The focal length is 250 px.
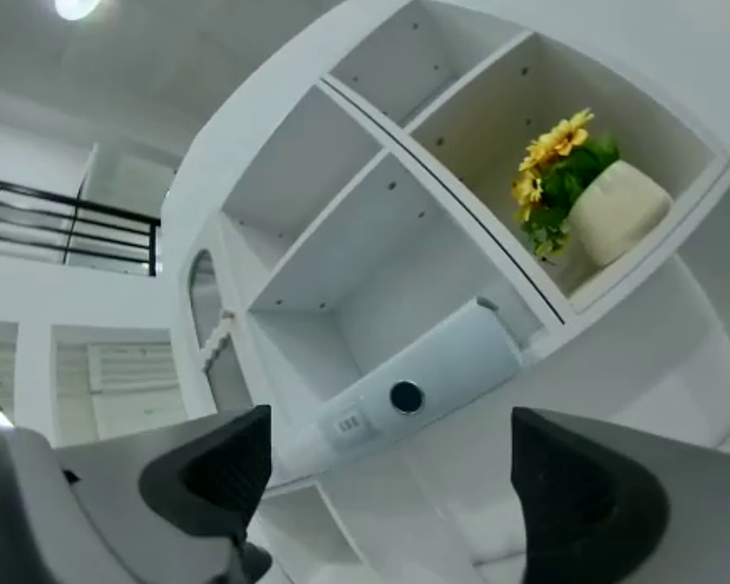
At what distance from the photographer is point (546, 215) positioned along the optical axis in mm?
272

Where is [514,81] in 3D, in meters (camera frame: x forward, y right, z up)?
(0.294, 0.231, 0.341)

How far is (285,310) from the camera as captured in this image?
573 millimetres

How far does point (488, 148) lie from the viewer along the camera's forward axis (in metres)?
0.409

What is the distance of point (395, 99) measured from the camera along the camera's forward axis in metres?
0.570

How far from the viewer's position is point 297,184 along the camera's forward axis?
695 millimetres

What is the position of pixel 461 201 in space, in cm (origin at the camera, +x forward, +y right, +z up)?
(27.5, 11.2, 10.7)

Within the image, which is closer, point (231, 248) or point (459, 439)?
point (459, 439)

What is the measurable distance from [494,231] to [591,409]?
1.293ft

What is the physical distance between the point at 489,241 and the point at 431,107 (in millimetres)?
219

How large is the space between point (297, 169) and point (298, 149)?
0.059 metres

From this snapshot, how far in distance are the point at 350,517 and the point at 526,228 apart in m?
0.536

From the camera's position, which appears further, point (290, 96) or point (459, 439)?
point (290, 96)

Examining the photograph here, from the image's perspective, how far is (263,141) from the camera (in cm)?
55.3

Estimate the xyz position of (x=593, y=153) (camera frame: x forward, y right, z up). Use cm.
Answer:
(19.5, 24.8, 15.6)

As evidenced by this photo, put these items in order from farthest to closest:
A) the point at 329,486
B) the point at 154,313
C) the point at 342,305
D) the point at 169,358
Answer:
the point at 169,358 → the point at 154,313 → the point at 342,305 → the point at 329,486

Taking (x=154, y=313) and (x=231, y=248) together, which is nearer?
(x=231, y=248)

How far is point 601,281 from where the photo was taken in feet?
0.599

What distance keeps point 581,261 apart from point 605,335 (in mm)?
142

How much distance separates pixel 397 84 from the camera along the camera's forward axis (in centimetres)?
53.4

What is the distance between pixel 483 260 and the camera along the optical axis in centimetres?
48.1

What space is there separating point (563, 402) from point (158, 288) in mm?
2831

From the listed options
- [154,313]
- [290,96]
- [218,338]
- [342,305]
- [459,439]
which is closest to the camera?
[459,439]
